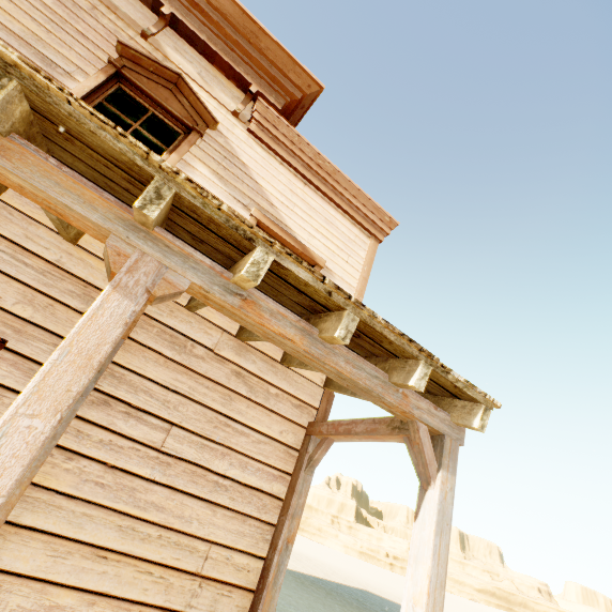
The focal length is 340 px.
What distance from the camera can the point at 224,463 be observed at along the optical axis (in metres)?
3.52

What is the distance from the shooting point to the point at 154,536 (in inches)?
119

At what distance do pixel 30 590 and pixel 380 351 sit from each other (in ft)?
10.2

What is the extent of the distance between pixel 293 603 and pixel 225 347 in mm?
12252

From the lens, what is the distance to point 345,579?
25414mm

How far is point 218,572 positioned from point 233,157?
4.84 m

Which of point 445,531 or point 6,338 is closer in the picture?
point 445,531

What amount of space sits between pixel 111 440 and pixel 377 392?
2.41 m

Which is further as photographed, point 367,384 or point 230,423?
point 230,423

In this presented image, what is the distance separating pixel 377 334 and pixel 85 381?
1.57 meters

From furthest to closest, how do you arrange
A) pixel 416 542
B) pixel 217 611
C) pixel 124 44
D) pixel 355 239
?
pixel 355 239, pixel 124 44, pixel 217 611, pixel 416 542

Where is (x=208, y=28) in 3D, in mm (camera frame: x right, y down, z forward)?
(-1395, -3977, 4957)

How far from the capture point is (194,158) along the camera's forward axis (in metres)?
4.44

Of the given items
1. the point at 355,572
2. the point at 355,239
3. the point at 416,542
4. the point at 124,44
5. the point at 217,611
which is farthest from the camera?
the point at 355,572

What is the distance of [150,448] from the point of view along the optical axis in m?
3.21

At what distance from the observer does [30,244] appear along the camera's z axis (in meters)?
3.19

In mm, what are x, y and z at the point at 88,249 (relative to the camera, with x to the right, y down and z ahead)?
(-2155, -556, 3438)

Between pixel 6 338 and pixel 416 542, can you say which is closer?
pixel 416 542

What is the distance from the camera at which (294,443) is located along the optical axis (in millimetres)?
4012

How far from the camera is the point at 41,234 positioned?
3256 millimetres

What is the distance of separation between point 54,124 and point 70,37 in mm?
3597

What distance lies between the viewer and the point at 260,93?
5205mm

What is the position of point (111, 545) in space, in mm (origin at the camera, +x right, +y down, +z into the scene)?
(-1606, 1984, 2855)
